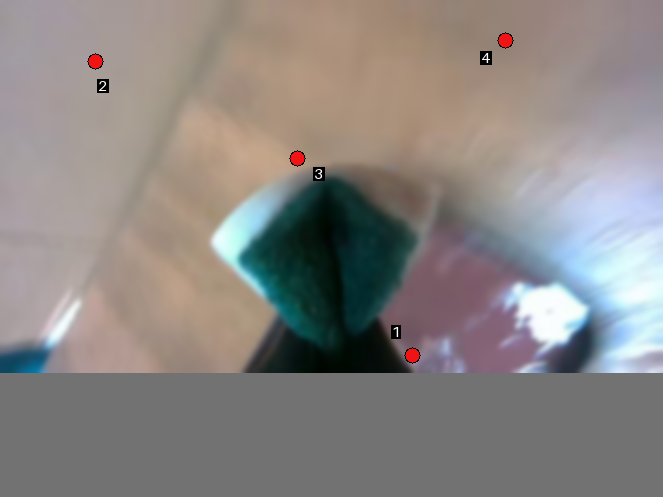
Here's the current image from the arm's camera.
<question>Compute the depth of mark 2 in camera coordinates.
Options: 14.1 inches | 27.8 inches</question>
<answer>14.1 inches</answer>
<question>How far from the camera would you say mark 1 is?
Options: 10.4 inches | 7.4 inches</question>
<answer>10.4 inches</answer>
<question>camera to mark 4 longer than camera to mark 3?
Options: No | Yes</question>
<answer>No</answer>
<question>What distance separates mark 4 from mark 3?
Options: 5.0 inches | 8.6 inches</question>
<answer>8.6 inches</answer>
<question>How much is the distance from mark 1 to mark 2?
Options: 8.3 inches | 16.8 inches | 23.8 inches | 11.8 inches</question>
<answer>16.8 inches</answer>
